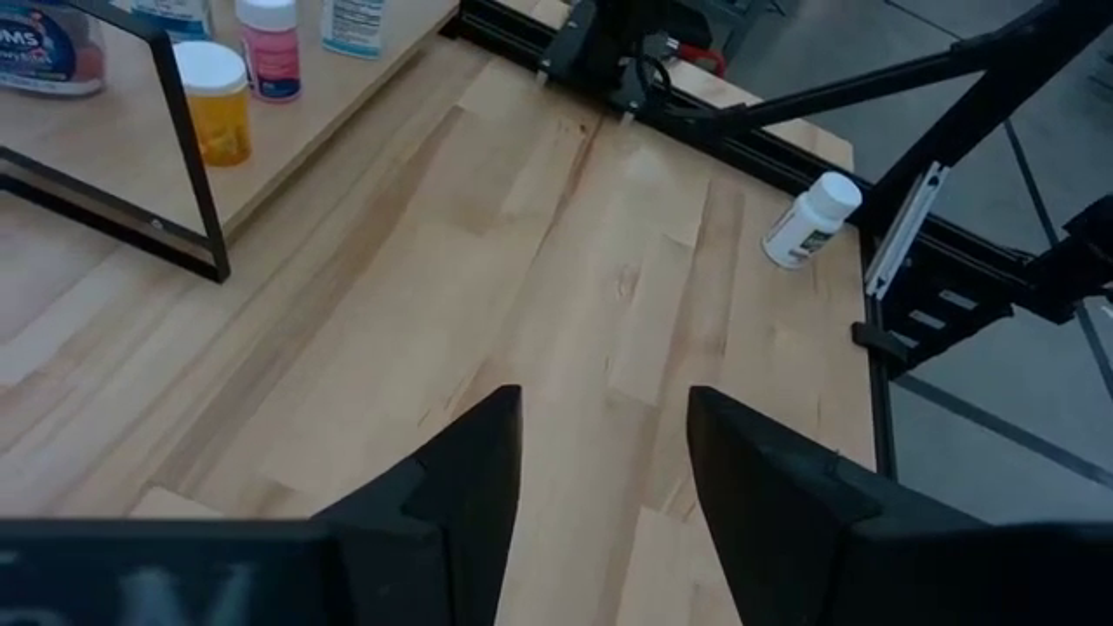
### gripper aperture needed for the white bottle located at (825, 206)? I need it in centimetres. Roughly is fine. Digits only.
5

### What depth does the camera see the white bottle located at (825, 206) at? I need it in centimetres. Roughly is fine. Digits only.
53

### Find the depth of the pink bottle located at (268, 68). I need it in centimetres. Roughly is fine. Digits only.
41

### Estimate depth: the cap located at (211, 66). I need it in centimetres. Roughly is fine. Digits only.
34

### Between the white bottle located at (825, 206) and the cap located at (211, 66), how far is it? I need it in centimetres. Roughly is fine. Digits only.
50

